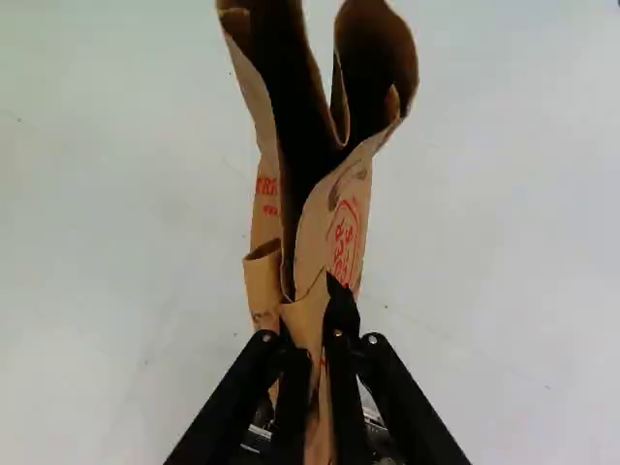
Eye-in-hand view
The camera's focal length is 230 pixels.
the depth at the spot at (x=171, y=274)? In meters, please.
Answer: 0.807 meters.
how far the spot at (x=171, y=274) from the spot at (x=73, y=138)
In meters, please.
Answer: 0.687 meters.
i need the depth for the spot at (x=219, y=374)
In meters, please.
Answer: 0.769 meters.
i need the depth for the spot at (x=195, y=187)
In meters, please.
Answer: 0.839 meters.
